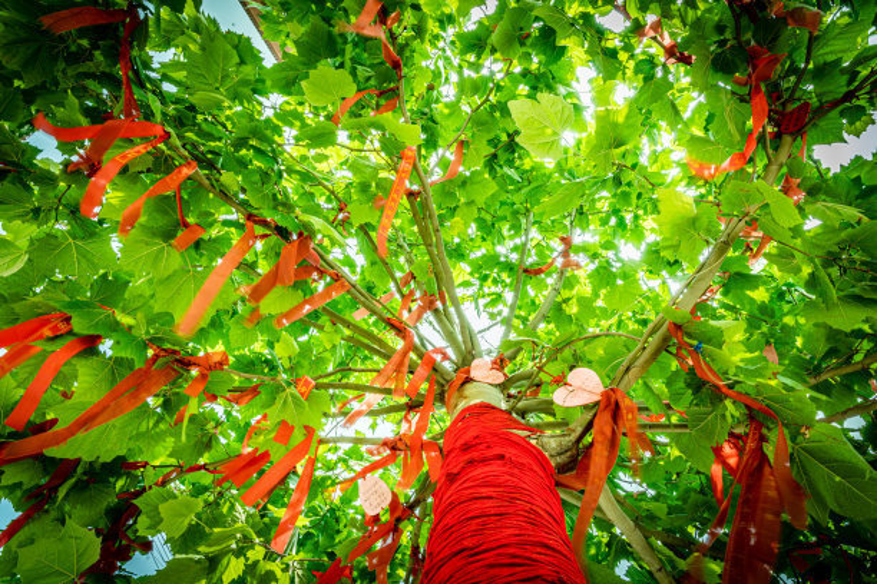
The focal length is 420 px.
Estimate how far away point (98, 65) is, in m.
0.694
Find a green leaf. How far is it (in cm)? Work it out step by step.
Pixel: (75, 254)
Opposite edges: (30, 248), (115, 259)
Size in pixels = √((115 − 30)² + (259 − 248)²) = 86 px
True size ≈ 17.4 cm
Depth = focal length × true size / size in pixels = 420 × 17.4 / 86 = 85.0 cm
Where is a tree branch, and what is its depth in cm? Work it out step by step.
Pixel: (439, 242)
Opposite edges: (399, 82), (470, 357)
Size in pixels = √((470 − 399)² + (357 − 82)²) = 284 px
True size ≈ 87.8 cm
Depth = focal length × true size / size in pixels = 420 × 87.8 / 284 = 129.8 cm
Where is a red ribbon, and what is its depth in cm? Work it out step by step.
Pixel: (758, 113)
Opposite edges: (711, 179), (771, 55)
Size in pixels = √((771 − 711)² + (179 − 55)²) = 138 px
True size ≈ 25.7 cm
Depth = focal length × true size / size in pixels = 420 × 25.7 / 138 = 78.2 cm
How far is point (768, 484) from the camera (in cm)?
69.2
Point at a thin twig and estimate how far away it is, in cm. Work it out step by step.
Pixel: (518, 279)
Opposite edges: (500, 345), (532, 212)
Size in pixels = √((532 − 500)² + (345 − 212)²) = 137 px
True size ≈ 56.9 cm
Depth = focal length × true size / size in pixels = 420 × 56.9 / 137 = 174.4 cm
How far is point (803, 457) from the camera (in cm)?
74.7
